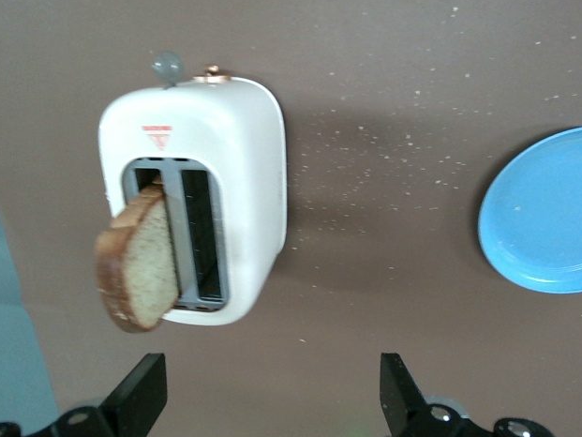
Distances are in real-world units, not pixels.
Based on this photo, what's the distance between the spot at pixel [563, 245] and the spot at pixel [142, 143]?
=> 18.4 in
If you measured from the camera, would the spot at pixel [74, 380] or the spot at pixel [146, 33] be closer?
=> the spot at pixel [146, 33]
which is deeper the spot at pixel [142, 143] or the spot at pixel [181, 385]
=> the spot at pixel [181, 385]
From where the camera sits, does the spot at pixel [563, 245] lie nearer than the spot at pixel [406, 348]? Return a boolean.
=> true
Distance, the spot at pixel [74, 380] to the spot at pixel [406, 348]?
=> 23.9 in
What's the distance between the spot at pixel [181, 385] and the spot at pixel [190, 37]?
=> 21.8 in
